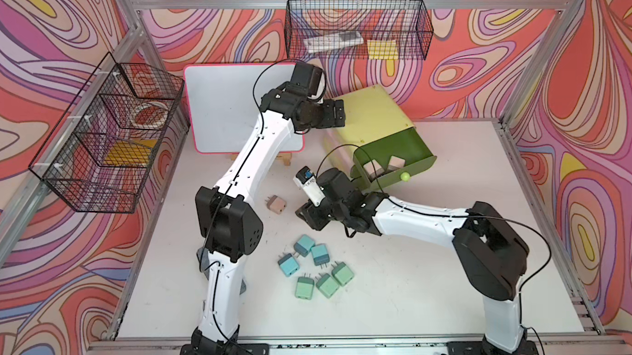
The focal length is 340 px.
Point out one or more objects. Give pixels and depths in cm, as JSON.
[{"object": "teal plug", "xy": [287, 262], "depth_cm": 87.4}, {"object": "yellow block in back basket", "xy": [377, 47], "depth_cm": 92.3}, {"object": "grey box in back basket", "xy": [343, 38], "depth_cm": 90.1}, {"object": "yellow item in left basket", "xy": [120, 152], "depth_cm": 72.8}]
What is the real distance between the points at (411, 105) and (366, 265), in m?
0.598
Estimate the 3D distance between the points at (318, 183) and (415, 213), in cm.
21.7
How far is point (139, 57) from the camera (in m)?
0.988
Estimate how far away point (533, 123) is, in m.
1.107
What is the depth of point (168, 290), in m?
0.854
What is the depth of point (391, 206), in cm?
64.0
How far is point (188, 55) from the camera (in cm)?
105.2
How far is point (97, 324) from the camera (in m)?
0.803
